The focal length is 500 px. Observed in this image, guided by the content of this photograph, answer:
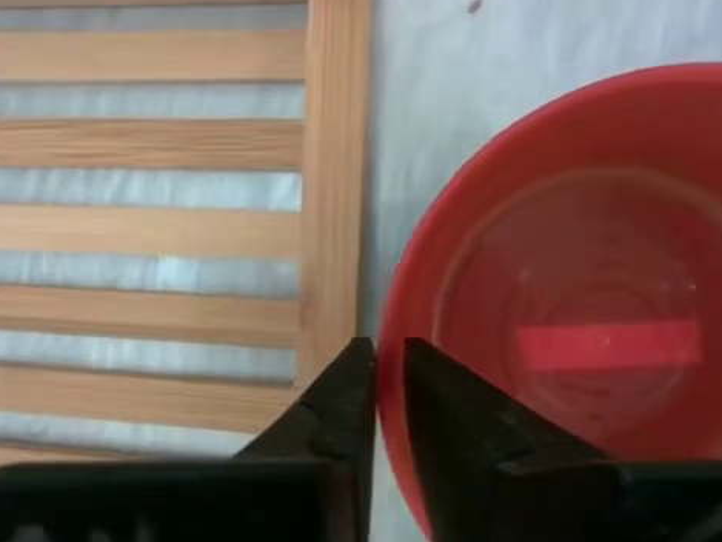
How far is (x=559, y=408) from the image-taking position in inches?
5.46

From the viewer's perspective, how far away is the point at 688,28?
0.140 metres

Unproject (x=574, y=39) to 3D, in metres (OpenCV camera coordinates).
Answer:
(0.060, -0.065, 0.143)

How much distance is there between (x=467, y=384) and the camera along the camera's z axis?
0.267 feet

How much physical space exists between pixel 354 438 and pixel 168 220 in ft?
0.367

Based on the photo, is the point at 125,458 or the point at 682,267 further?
the point at 125,458

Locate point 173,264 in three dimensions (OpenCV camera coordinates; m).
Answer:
(-0.059, -0.002, 0.153)

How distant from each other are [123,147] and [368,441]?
12.7 centimetres

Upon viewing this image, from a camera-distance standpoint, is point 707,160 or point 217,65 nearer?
point 707,160

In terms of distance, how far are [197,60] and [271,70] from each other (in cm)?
2.4

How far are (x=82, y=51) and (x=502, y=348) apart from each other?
6.11 inches

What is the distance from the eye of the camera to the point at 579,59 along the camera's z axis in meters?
0.143

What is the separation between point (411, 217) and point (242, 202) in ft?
0.168

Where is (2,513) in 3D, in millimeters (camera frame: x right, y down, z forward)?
(-26, 18, 35)

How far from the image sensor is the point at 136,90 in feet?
0.498

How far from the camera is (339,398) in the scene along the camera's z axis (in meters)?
0.075

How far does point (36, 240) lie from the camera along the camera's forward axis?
0.156 metres

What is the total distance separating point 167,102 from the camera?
0.151 metres

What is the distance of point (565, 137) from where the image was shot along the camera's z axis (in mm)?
113

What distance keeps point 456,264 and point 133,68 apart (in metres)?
0.115
